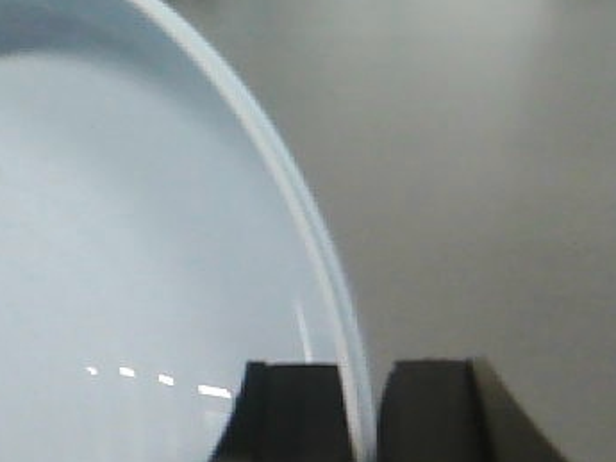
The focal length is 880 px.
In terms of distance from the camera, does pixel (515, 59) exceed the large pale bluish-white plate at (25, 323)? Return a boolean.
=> True
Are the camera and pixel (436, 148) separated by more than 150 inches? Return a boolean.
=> False
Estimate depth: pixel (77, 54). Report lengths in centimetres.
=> Looks like 15.6 centimetres.
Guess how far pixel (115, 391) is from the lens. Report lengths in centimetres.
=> Roughly 15.8 centimetres from the viewpoint.
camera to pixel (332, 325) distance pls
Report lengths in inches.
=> Somewhere near 5.0 inches.
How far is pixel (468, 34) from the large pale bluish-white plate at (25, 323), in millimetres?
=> About 2634 millimetres.
